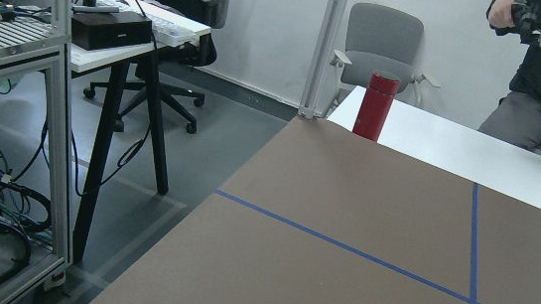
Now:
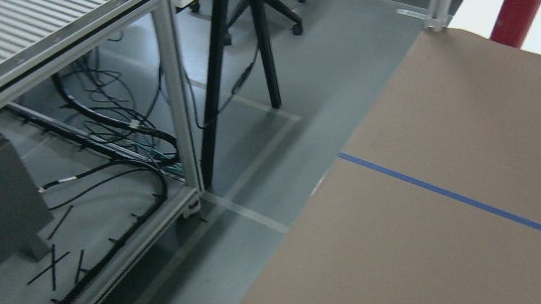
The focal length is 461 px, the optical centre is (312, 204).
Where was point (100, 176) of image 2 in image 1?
out of view
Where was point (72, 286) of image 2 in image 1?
out of view
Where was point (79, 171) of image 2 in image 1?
out of view
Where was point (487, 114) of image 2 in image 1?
[343, 179]
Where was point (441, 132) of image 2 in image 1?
[305, 186]
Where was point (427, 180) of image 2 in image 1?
[290, 217]
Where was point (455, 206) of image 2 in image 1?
[311, 238]
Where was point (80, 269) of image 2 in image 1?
out of view
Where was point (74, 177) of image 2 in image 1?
out of view
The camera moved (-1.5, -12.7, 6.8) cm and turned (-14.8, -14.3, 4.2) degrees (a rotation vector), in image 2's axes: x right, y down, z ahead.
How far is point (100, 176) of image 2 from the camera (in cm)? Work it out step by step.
In image 1: out of view, so can't triangulate
Depth by eye ~ 146.5 cm
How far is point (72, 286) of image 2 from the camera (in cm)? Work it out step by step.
In image 1: out of view, so can't triangulate
Depth by eye ~ 121.1 cm
